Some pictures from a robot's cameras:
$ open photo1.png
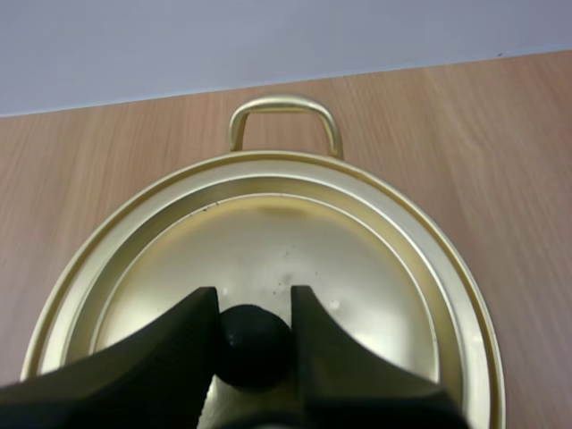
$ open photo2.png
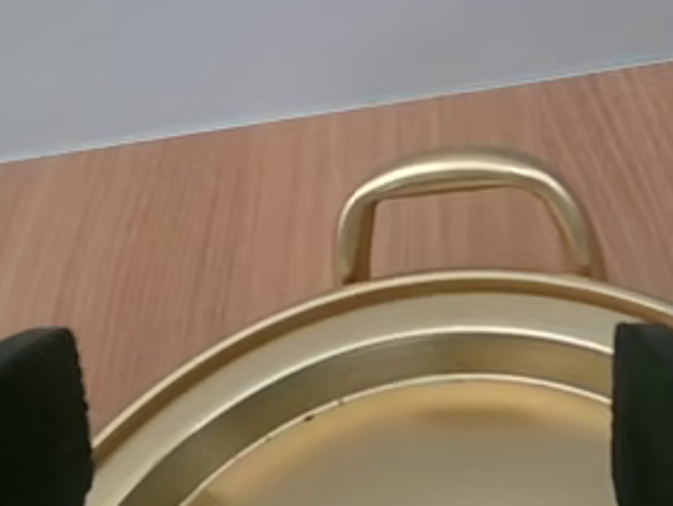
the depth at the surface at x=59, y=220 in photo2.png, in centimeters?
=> Looks like 34.1 cm.
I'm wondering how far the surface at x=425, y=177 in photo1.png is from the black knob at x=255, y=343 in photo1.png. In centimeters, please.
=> About 16.9 cm.
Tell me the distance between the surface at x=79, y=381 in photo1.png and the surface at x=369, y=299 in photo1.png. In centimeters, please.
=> About 10.0 cm apart.
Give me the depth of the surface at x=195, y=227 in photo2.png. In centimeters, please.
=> I'd estimate 32.1 cm.
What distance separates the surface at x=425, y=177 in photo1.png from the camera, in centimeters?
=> Estimated at 22.7 cm.
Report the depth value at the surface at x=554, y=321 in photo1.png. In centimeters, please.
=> Maybe 18.5 cm.
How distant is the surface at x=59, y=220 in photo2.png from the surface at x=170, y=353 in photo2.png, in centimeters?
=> About 7.8 cm, straight-line.
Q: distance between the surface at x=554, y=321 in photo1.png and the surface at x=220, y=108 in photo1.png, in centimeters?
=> My estimate is 25.5 cm.
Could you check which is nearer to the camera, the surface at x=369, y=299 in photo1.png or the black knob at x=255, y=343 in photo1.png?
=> The black knob at x=255, y=343 in photo1.png is in front.
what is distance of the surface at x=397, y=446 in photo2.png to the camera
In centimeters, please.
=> 17.8 cm, roughly.
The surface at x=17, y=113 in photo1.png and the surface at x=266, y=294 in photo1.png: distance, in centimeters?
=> Just about 29.3 cm.
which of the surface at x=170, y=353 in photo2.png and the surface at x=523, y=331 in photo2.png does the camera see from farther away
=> The surface at x=170, y=353 in photo2.png is the more distant one.
